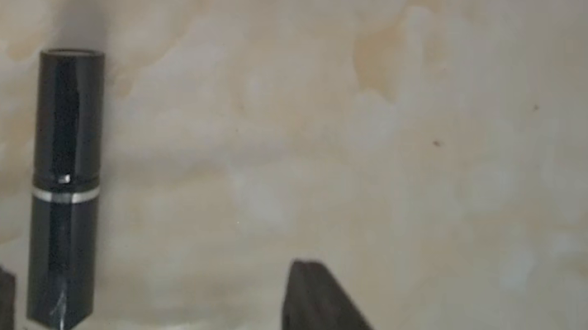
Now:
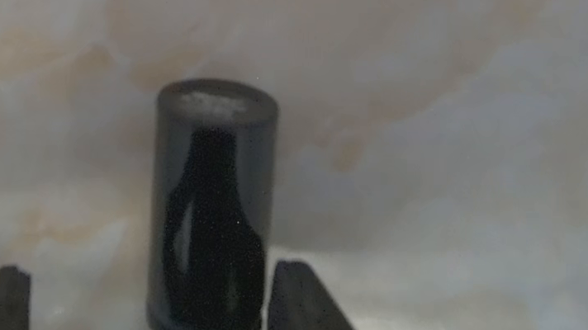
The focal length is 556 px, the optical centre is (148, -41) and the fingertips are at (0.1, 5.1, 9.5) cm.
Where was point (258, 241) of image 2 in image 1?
[93, 123]
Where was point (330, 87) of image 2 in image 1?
[113, 50]
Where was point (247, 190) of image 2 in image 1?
[85, 91]
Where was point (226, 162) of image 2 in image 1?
[74, 74]
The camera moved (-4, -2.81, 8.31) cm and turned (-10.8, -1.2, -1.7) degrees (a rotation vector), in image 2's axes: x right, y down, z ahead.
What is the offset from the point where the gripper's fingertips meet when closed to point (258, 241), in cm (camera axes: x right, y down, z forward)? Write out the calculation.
Same point in image 1: (93, 123)
Lens distortion: small
With the camera's turn undone = (93, 123) rotated by (10.8, 1.2, 1.7) degrees = (103, 12)
Disparity in y = 12 - 241 = -229 px
Pixels from centre = 12 - (-41) = 53 px
Depth = (focal length * move down - pixels from centre * move ahead) / disparity = (556 * (-2.81) - 53 * 8.31) / (-229) = (-1562.36 - 440.43) / (-229) = -2002.79 / (-229) = 8.7 cm
Right of the camera: about 1.7 cm
Down from the camera: about 4.1 cm
Offset = (right, down, depth) - fingertips = (1.7, 4.1, 8.7) - (0.1, 5.1, 9.5) = (1.6, -1.0, -0.8) cm
Between the fingers? maybe
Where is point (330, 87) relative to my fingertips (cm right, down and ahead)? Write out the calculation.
Same point in image 1: (113, 50)
Lens distortion: small
With the camera's turn undone = (113, 50) rotated by (10.8, 1.2, 1.7) degrees = (124, -57)
Disparity in x = 124 - 330 = -206 px
Pixels from centre = 124 - 148 = -24 px
Depth = (focal length * move right - pixels from centre * move ahead) / disparity = (556 * (-4) - (-24) * 8.31) / (-206) = (-2224 - (-199.44)) / (-206) = -2024.56 / (-206) = 9.8 cm
Right of the camera: about 3.2 cm
Down from the camera: about 2.1 cm
Offset = (right, down, depth) - fingertips = (3.2, 2.1, 9.8) - (0.1, 5.1, 9.5) = (3.1, -3.0, 0.3) cm
Between the fingers? no
